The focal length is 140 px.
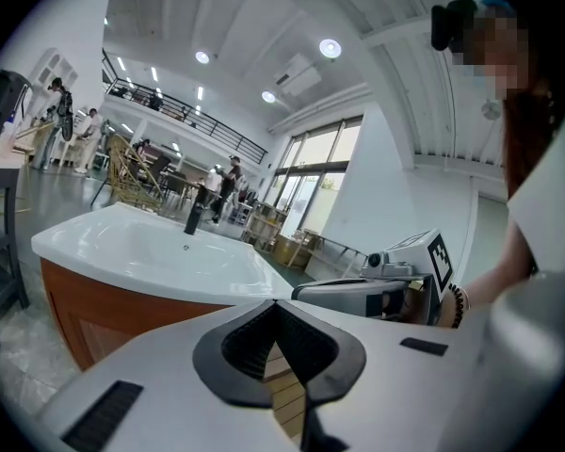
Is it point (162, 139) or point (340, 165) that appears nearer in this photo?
point (340, 165)

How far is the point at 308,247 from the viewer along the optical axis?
2.591m

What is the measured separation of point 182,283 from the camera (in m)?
0.208

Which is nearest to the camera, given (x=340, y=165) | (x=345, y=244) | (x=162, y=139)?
(x=345, y=244)

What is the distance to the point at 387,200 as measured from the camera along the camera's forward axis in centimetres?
207.1

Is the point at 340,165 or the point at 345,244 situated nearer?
the point at 345,244

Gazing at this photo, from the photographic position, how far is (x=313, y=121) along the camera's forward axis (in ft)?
14.345

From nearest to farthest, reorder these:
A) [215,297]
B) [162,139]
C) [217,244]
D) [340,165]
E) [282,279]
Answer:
1. [215,297]
2. [282,279]
3. [217,244]
4. [340,165]
5. [162,139]

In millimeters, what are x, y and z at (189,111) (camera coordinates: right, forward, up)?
(-3645, 4150, 4663)

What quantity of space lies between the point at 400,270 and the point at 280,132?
712.4cm

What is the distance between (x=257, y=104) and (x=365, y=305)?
719.0 centimetres

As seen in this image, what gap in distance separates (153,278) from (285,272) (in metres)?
2.086

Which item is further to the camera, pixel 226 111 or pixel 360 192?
pixel 226 111

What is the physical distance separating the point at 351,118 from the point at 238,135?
4.379 m

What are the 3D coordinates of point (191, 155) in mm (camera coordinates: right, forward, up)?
(-4180, 5512, 3315)

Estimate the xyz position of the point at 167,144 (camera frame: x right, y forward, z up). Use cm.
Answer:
(-512.1, 476.1, 373.7)

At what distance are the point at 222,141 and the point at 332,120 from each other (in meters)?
4.254

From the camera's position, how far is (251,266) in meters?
0.455

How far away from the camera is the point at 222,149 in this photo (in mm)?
5034

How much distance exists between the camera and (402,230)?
5.868ft

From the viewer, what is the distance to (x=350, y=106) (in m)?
3.192

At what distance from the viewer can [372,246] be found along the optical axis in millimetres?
2065

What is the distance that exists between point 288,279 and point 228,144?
5.783 meters
